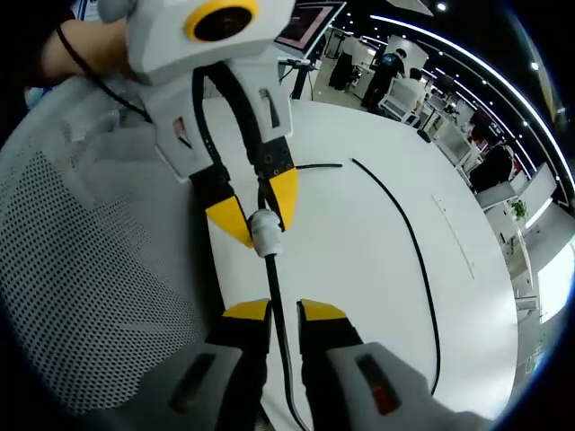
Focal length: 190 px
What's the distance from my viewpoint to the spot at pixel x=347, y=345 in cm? 6.4 centimetres
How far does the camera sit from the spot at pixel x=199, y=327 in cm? 16.8 centimetres
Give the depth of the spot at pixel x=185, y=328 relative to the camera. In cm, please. 16.1 centimetres
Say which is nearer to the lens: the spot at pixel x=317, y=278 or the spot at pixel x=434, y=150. The spot at pixel x=317, y=278
